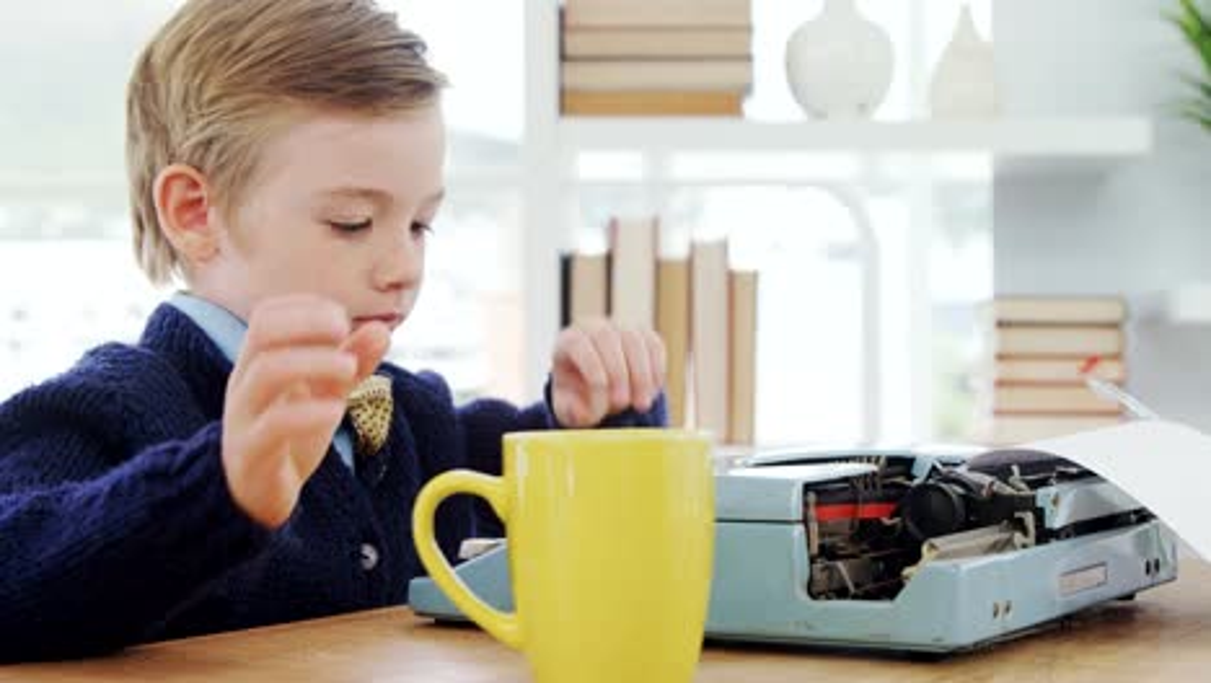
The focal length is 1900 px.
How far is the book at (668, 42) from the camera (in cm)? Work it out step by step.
Opposite edges: (562, 43), (751, 43)
Physical span ≈ 26.2 cm
Span in the image = 751 - 562 = 189 px
Distance = focal length * physical span / span in the image = 1900 * 26.2 / 189 = 263.4 cm
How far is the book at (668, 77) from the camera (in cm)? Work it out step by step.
Opposite edges: (561, 75), (751, 75)
Physical span ≈ 26.4 cm
Span in the image = 751 - 561 = 190 px
Distance = focal length * physical span / span in the image = 1900 * 26.4 / 190 = 264.0 cm
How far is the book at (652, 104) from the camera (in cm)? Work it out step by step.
Opposite edges: (560, 103), (742, 103)
Physical span ≈ 25.1 cm
Span in the image = 742 - 560 = 182 px
Distance = focal length * physical span / span in the image = 1900 * 25.1 / 182 = 262.0 cm
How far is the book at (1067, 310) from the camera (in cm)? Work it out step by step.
Opposite edges: (993, 310), (1126, 310)
Physical span ≈ 19.2 cm
Span in the image = 1126 - 993 = 133 px
Distance = focal length * physical span / span in the image = 1900 * 19.2 / 133 = 274.3 cm
